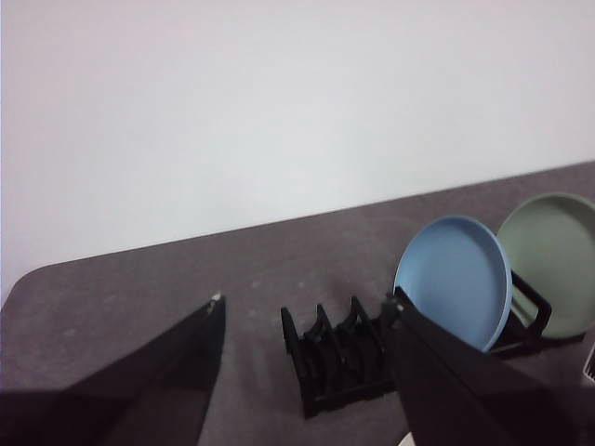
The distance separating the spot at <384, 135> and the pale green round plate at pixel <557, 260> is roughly 42.4 centimeters.
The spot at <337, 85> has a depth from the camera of 81.7 centimeters.
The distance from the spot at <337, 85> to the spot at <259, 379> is 55.2 centimeters.
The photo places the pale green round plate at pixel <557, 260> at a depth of 59.7 centimeters.
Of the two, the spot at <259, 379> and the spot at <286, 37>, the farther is the spot at <286, 37>.
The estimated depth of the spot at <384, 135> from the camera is 89.3 centimeters.
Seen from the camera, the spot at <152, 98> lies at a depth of 75.0 centimeters.
